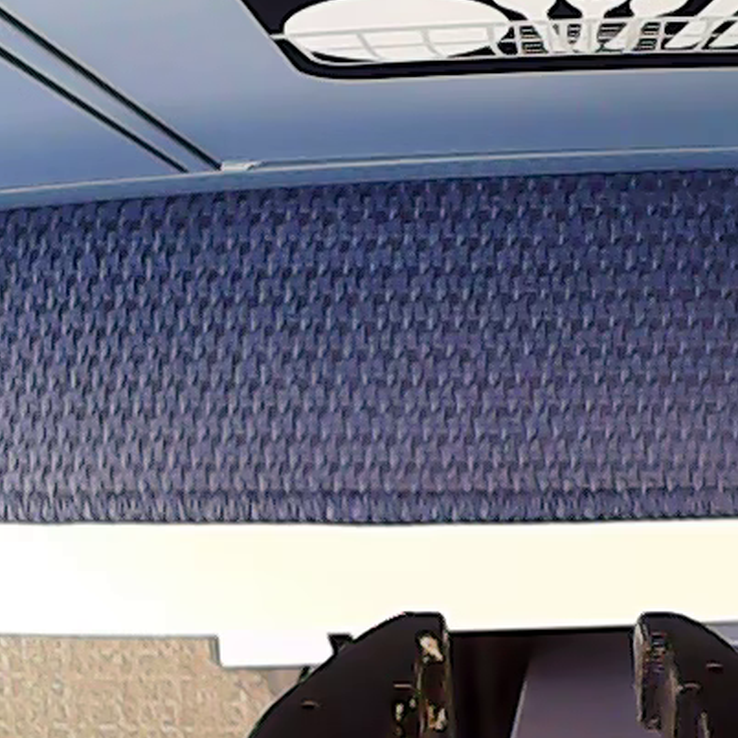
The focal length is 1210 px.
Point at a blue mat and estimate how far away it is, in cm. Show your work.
Position in the image: (489, 333)
Endpoints: (488, 178), (488, 522)
Apparent size = 522 - 178 = 344 px
True size ≈ 8.4 cm
Distance from the camera = focal length × true size / apparent size = 1210 × 8.4 / 344 = 29.5 cm
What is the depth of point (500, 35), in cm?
21.6
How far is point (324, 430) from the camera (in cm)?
29.5
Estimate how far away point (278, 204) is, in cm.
29.4
